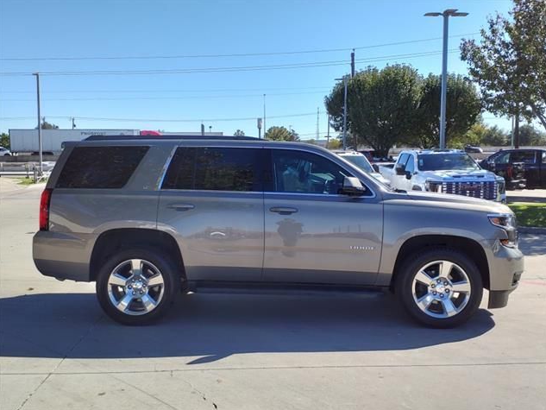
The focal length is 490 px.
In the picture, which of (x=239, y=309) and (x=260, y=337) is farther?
(x=239, y=309)

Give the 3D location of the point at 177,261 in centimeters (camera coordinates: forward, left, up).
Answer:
(519, 101, -60)

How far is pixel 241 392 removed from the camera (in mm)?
3707

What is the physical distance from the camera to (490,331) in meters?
5.01

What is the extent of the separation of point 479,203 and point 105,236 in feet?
12.9

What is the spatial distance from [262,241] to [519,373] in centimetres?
254

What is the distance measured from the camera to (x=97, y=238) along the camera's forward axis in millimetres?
5084

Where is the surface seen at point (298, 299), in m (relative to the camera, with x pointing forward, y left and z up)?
(6.20, -0.32, -1.19)

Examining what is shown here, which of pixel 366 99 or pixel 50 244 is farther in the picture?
pixel 366 99

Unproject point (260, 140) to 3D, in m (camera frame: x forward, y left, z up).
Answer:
(5.31, 0.14, 0.70)

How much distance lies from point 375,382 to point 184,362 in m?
1.61

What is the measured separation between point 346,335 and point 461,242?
5.04ft

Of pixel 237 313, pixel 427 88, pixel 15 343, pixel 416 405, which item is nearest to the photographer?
pixel 416 405

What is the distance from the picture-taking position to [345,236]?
4914 mm

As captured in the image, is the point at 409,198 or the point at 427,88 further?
the point at 427,88

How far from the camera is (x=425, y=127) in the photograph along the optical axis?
3864 cm

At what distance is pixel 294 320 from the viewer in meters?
5.35

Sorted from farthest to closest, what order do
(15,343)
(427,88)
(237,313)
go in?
(427,88) → (237,313) → (15,343)

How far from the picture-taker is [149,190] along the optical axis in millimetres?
5110

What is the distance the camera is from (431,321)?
4.99 meters

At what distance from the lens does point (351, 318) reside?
544 centimetres

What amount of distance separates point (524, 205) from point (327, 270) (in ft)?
39.9

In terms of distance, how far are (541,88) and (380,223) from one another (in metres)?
10.7
